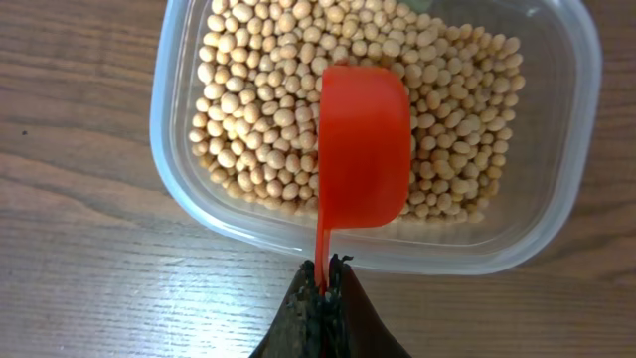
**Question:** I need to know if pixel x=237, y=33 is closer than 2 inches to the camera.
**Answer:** no

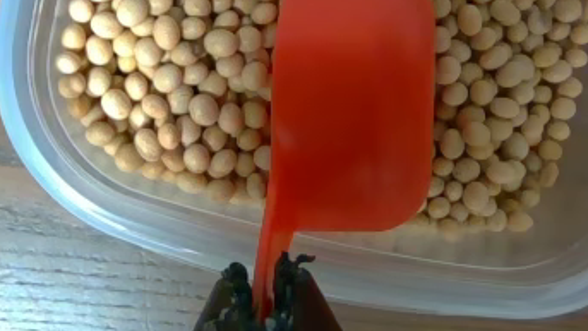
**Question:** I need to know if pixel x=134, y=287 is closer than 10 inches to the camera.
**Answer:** yes

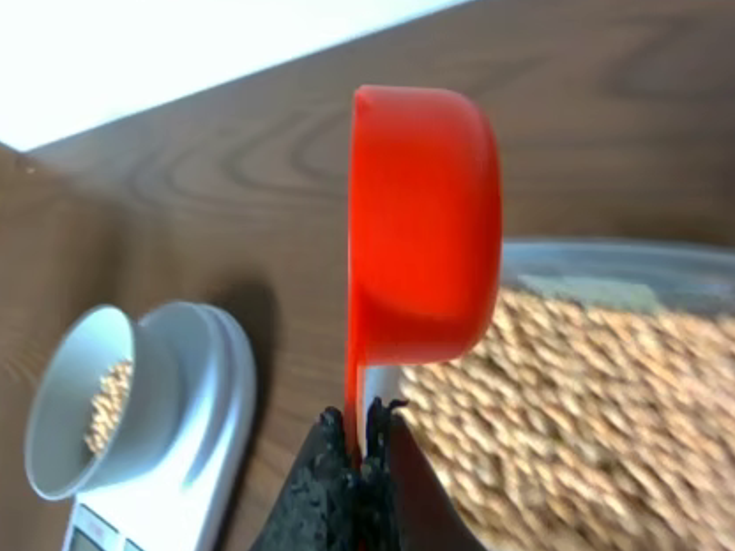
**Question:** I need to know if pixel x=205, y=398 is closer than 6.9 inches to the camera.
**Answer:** no

